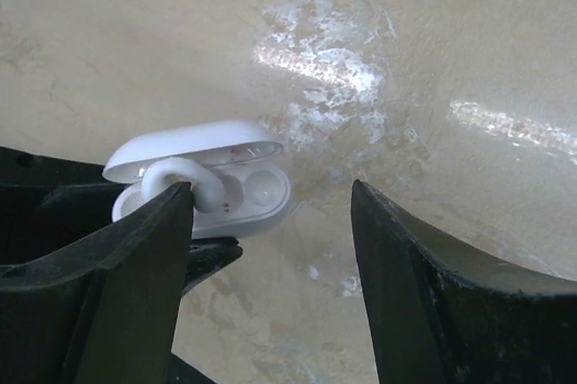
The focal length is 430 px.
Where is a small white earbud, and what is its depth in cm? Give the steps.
Location: (173, 170)
Edge pixels: (144, 175), (225, 192)
Size in the image = √((225 − 144)² + (192 − 175)²) = 83 px
True size ≈ 2.9 cm
Distance from the camera = focal length × true size ÷ size in the image = 430 × 2.9 ÷ 83 = 15.0 cm
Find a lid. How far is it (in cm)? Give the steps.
Location: (215, 144)
Edge pixels: (107, 163), (272, 135)
Size in the image = √((272 − 107)² + (163 − 135)²) = 167 px
True size ≈ 5.9 cm
Distance from the camera = focal length × true size ÷ size in the image = 430 × 5.9 ÷ 167 = 15.2 cm
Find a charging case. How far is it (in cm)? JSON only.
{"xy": [237, 149], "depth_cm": 15.6}
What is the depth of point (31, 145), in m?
0.415
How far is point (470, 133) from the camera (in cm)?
25.3
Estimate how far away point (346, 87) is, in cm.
28.7
